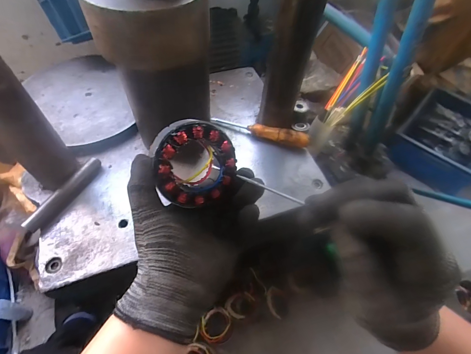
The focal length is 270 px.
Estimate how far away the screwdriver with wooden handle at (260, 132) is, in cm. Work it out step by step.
Endpoints: (211, 118), (309, 142)
Actual size ≈ 19.5 cm
Apparent size = √((309 − 211)² + (142 − 118)²) = 101 px
Depth = focal length × actual size / apparent size = 270 × 19.5 / 101 = 52.1 cm
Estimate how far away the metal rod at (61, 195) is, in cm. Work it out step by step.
Endpoints: (27, 232), (100, 160)
Actual size ≈ 16.1 cm
Apparent size = √((100 − 27)² + (232 − 160)²) = 103 px
Depth = focal length × actual size / apparent size = 270 × 16.1 / 103 = 42.2 cm
